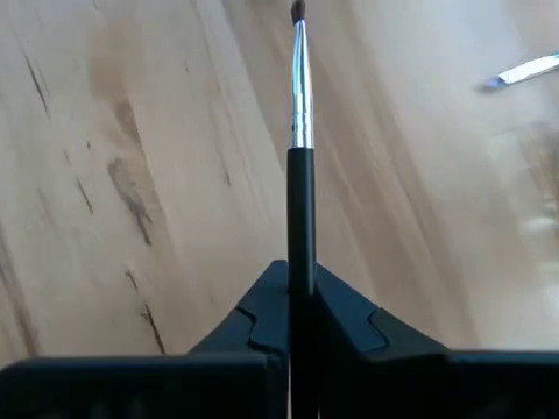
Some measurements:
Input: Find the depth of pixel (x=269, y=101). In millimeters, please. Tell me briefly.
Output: From the viewpoint of this photo, pixel (x=269, y=101) is 142 millimeters away.
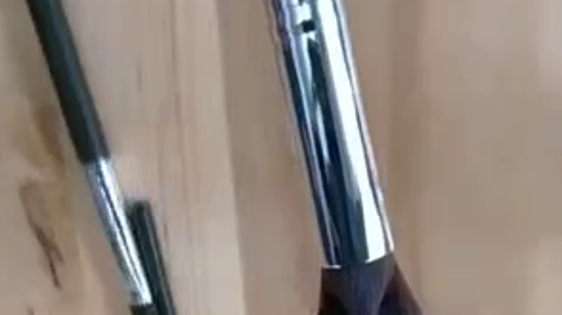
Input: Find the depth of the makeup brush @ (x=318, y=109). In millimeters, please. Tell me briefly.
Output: From the viewpoint of this photo, the makeup brush @ (x=318, y=109) is 96 millimeters away.
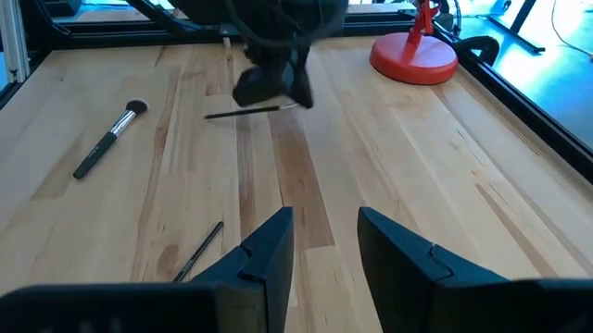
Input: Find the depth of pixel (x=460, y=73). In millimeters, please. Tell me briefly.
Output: From the viewpoint of this photo, pixel (x=460, y=73) is 524 millimeters away.
